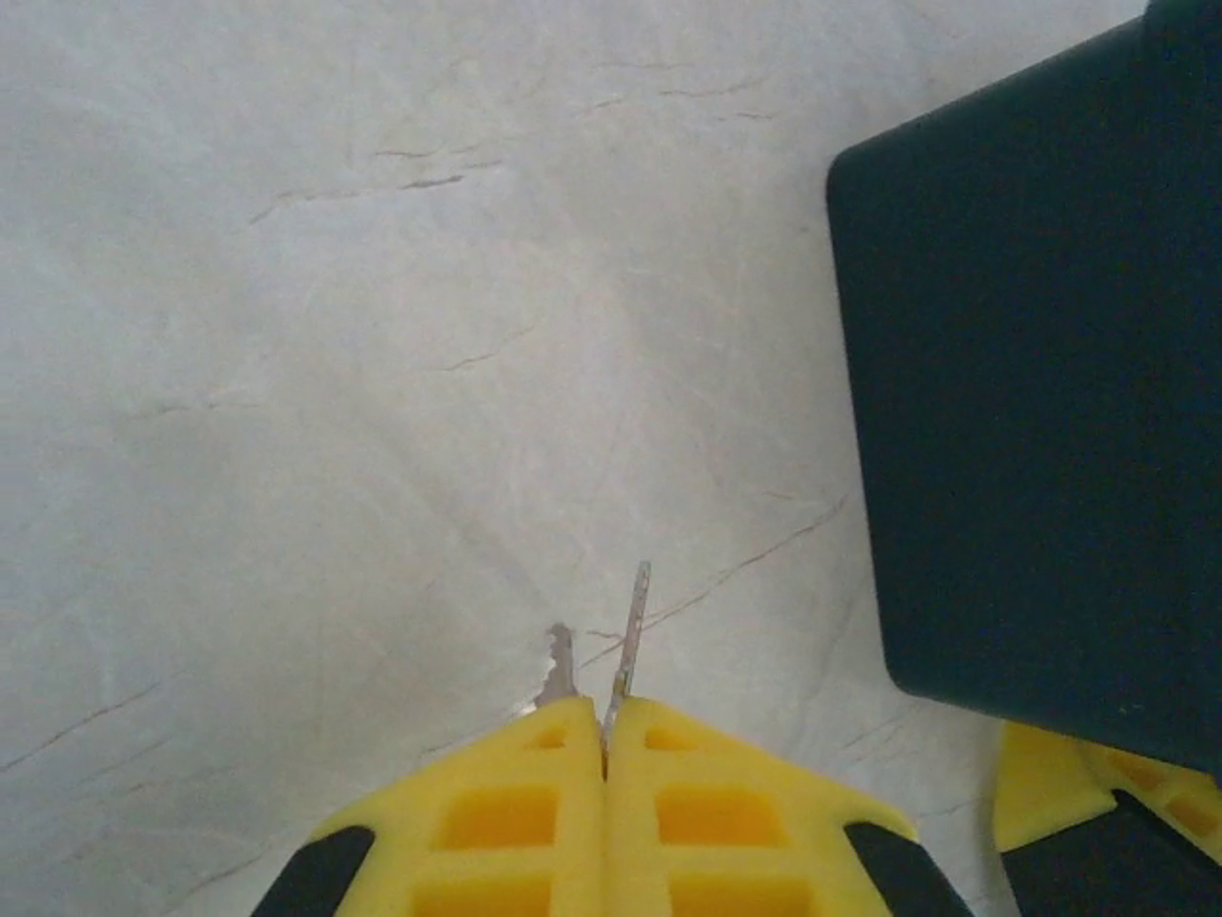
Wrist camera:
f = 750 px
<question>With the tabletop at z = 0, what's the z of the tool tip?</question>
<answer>2.9cm.</answer>
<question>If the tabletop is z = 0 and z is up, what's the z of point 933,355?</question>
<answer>2.4cm.</answer>
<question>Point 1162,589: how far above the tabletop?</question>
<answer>6.0cm.</answer>
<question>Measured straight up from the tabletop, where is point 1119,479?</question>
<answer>5.6cm.</answer>
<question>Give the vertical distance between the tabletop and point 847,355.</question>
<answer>0.0cm.</answer>
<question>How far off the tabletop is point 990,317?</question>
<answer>3.7cm.</answer>
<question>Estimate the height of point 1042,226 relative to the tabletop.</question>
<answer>4.8cm.</answer>
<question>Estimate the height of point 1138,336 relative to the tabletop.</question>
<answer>6.0cm.</answer>
